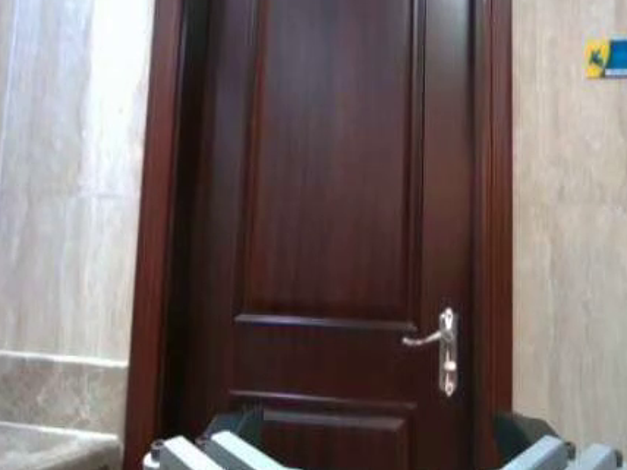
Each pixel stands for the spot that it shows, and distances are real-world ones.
Question: Tell me how far it is between the point at <551, 397> and the point at <479, 213>.
Answer: 32.2cm

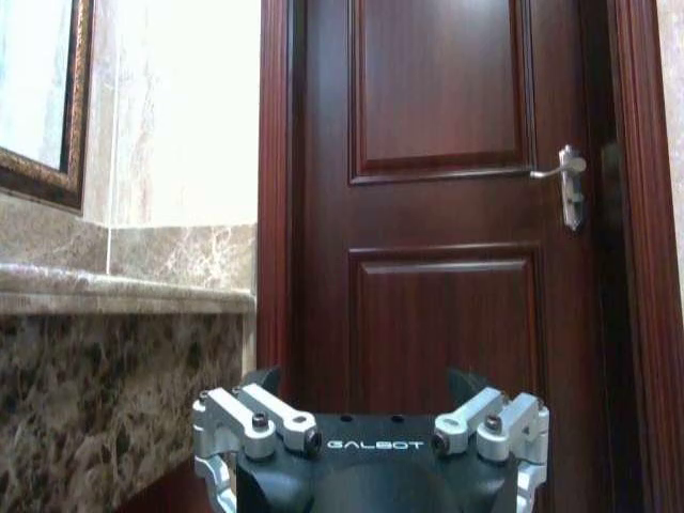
Question: Tell me how far it is between the point at <270, 226> and the point at <92, 478>.
Answer: 47.5cm

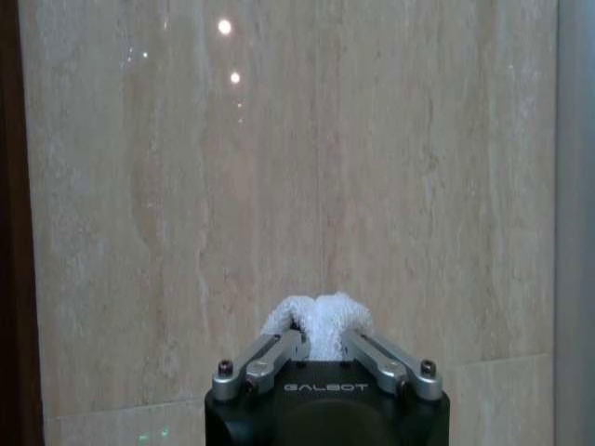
Question: Tell me how far it is between the point at <178, 34> and the point at <33, 65>.
Answer: 11.9cm

